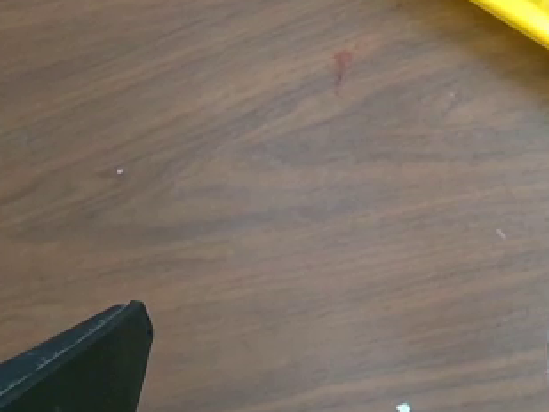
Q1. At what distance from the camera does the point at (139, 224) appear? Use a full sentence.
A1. From the viewpoint of this photo, the point at (139, 224) is 40.1 centimeters away.

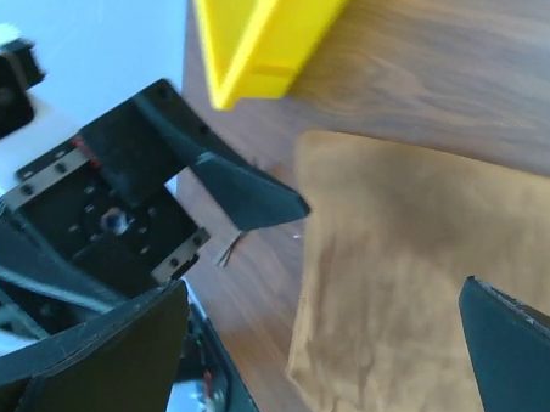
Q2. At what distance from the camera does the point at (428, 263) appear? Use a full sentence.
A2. From the viewpoint of this photo, the point at (428, 263) is 27.6 centimeters away.

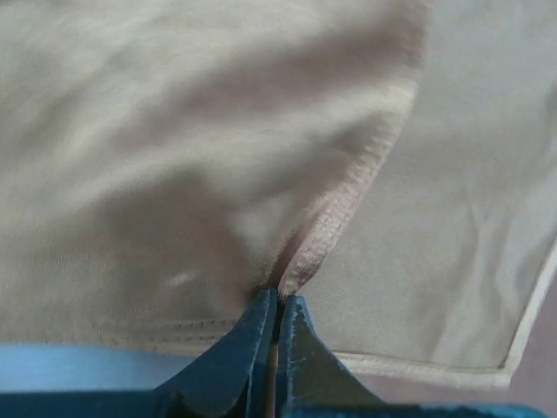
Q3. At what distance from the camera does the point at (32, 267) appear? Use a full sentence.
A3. From the viewpoint of this photo, the point at (32, 267) is 13.3 centimeters away.

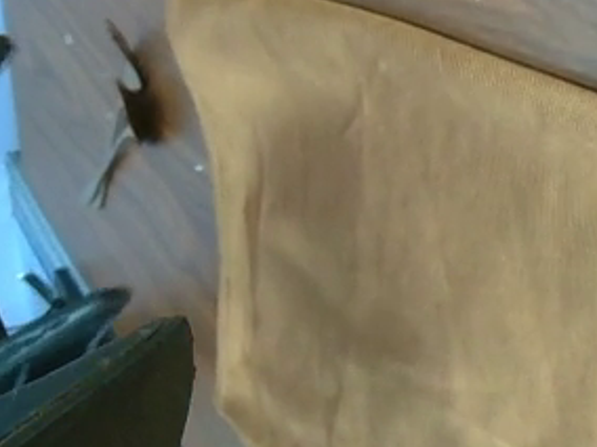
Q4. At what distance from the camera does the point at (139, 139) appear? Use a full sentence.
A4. From the viewpoint of this photo, the point at (139, 139) is 49.0 centimeters away.

